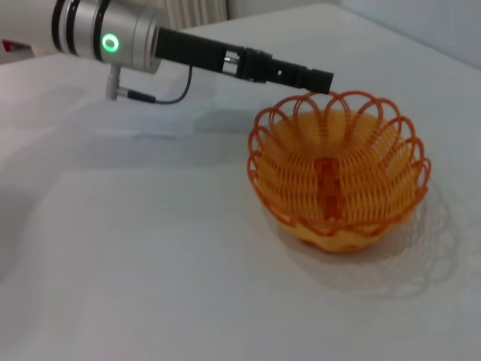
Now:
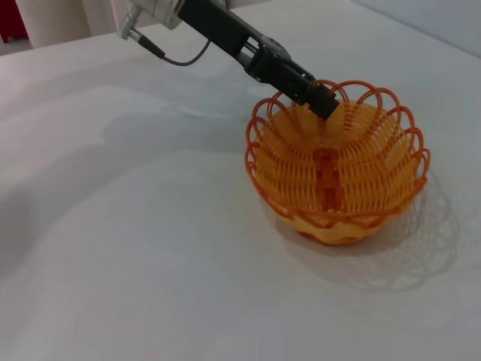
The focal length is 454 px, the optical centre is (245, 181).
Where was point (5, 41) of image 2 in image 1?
[8, 49]
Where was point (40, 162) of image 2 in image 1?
[45, 171]
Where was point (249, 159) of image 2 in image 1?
[252, 168]
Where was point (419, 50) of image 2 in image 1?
[419, 61]
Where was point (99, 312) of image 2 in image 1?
[104, 320]
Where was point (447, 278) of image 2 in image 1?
[448, 286]
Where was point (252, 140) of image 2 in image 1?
[254, 149]
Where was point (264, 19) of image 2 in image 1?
[266, 29]
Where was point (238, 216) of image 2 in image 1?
[241, 224]
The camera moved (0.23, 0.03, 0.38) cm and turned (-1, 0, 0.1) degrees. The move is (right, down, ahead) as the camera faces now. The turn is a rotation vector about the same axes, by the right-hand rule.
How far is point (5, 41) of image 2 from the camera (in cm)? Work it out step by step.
In image 1: (8, 49)
Lens distortion: small
With the camera's turn undone = (8, 49) rotated by (1, 0, -0.1) degrees = (7, 41)
Shift in x = 7 - 5 = 2 px, too small to triangulate
Depth by eye ≈ 207.8 cm
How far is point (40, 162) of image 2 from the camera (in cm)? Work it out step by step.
In image 1: (45, 171)
Lens distortion: small
With the camera's turn undone = (45, 171) rotated by (1, 0, -0.1) degrees = (45, 163)
Shift in x = 45 - 40 = 5 px, too small to triangulate
Depth by eye ≈ 39.9 cm
